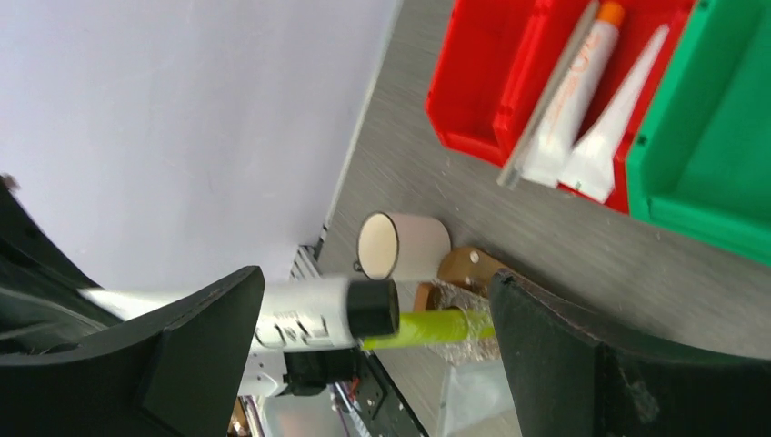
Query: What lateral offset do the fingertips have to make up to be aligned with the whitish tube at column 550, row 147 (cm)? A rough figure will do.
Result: 16 centimetres to the right
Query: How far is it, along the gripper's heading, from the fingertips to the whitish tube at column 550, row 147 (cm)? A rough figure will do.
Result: 20 centimetres
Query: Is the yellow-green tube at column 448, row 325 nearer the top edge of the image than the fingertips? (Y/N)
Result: N
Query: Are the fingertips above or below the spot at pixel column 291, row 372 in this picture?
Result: above
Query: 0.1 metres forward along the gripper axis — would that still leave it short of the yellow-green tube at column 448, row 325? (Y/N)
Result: N
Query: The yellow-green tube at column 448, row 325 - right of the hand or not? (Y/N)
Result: Y
